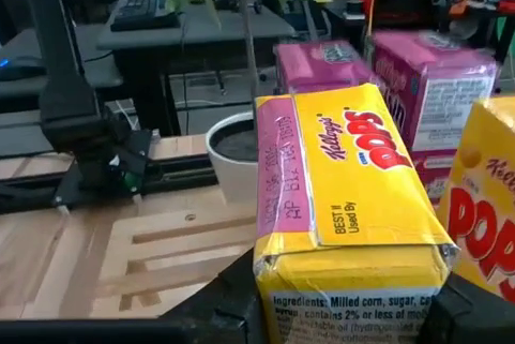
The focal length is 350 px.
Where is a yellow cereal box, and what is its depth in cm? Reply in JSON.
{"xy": [350, 267], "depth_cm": 6.5}
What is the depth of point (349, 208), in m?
0.074
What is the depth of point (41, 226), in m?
0.499
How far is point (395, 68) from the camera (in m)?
0.184
